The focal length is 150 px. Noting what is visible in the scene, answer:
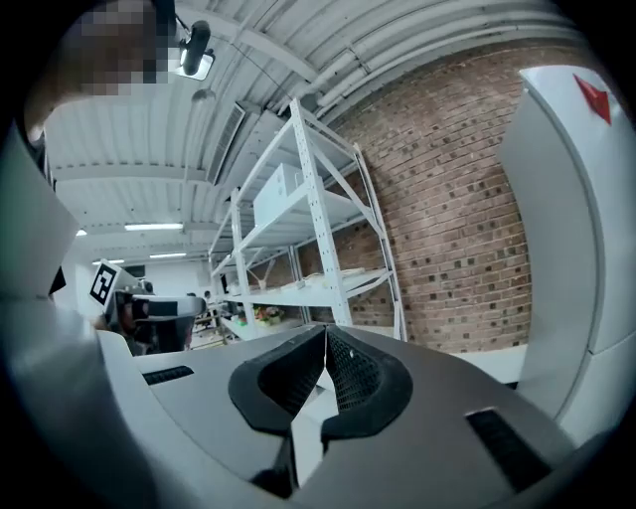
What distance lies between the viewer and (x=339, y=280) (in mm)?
487

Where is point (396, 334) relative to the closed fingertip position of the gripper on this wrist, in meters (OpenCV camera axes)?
(0.430, 0.424, 0.655)

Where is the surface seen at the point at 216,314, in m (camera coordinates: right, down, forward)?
(-2.807, 1.620, 3.267)

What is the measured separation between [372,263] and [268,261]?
1590 mm

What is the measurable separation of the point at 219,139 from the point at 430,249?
87.93 inches

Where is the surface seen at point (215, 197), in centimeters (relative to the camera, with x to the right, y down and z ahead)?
(-219.5, -112.6, 254.8)

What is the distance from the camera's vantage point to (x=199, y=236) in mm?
4076

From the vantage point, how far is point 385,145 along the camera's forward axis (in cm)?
94.9

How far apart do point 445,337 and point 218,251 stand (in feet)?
11.056

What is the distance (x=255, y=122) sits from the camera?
3.717 ft

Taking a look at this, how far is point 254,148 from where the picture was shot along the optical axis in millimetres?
1410

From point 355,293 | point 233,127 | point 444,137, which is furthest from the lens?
point 233,127

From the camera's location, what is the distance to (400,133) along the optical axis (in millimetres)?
854

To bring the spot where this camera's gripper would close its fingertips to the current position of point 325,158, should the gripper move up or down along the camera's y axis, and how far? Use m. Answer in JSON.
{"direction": "up", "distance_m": 0.501}

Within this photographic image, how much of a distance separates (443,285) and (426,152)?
87.7 centimetres

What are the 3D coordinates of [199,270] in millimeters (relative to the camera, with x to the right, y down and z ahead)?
(-5520, 805, 5519)

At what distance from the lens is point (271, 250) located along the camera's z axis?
161.1 cm

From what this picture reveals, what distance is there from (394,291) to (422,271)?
23.2 cm

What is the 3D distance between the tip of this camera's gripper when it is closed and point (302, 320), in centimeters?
166.4

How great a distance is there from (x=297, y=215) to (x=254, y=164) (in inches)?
58.39

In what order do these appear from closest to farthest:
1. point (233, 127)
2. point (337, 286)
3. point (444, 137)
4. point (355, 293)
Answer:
point (337, 286), point (355, 293), point (444, 137), point (233, 127)

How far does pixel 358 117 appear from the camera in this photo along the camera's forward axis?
1054 millimetres

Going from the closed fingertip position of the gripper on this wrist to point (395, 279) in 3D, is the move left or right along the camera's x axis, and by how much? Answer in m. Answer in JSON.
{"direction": "right", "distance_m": 0.466}

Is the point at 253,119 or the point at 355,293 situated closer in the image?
the point at 355,293

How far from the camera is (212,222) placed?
351.0 cm

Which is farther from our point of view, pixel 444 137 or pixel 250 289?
pixel 250 289

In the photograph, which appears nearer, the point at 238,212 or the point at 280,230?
the point at 280,230
